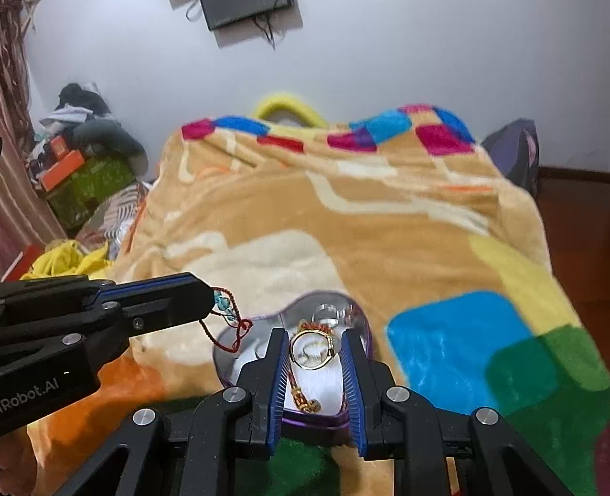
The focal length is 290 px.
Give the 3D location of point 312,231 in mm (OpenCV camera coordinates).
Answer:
(8, -17, 297)

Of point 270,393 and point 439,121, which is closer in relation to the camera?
point 270,393

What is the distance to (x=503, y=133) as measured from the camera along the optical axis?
1.047 meters

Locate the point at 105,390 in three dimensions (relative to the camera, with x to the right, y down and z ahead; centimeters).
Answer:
(-16.1, 11.0, 17.6)

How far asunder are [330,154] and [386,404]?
0.614 metres

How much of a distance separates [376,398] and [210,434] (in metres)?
0.046

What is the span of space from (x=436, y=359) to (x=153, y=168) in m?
1.890

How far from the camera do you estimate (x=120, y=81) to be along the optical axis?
1257mm

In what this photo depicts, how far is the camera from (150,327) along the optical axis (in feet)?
0.339

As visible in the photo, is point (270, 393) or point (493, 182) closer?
point (270, 393)

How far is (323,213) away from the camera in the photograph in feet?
1.010

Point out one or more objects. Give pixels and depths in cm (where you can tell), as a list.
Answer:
- gold chain (303,399)
- tan blanket (344,217): 30.1 cm
- red string bracelet (227,322)
- heart-shaped purple jewelry box (305,307): 20.1 cm

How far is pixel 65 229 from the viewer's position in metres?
1.423

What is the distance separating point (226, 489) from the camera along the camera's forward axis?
0.046 meters

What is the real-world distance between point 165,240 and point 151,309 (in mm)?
284

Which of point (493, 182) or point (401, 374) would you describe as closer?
point (401, 374)

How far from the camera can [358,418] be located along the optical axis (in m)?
0.070

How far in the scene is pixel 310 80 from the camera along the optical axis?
1.211 metres
